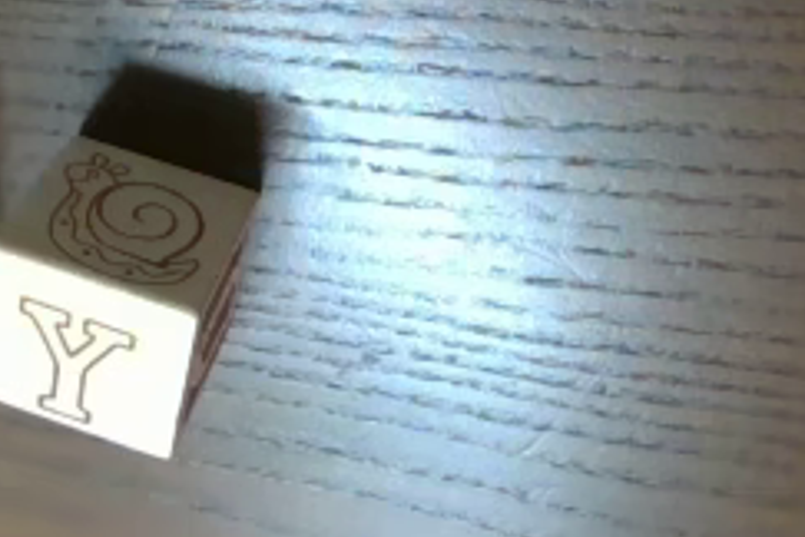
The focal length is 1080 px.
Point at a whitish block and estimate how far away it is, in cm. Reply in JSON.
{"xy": [114, 256], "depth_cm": 14.2}
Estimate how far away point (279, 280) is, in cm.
16.9
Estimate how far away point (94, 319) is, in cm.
14.2
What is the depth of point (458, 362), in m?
0.17
